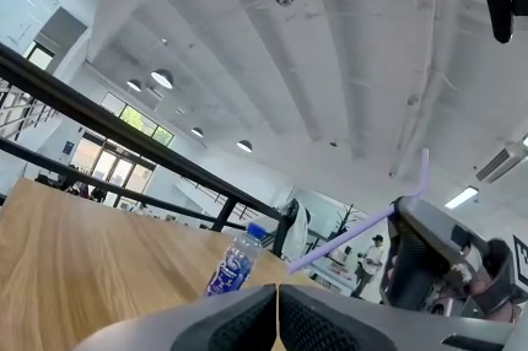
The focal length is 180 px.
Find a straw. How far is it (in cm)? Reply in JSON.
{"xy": [387, 211], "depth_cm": 18.0}
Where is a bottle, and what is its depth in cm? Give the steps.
Pixel: (233, 270)
Edges: (224, 257), (250, 271)
Apparent size = sqrt((250 - 224)^2 + (271 - 257)^2) = 30 px
True size: about 6.0 cm
Distance = focal length * true size / apparent size = 180 * 6.0 / 30 = 36.0 cm
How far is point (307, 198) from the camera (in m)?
5.787
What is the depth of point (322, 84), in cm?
357.2
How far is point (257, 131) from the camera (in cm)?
681.9
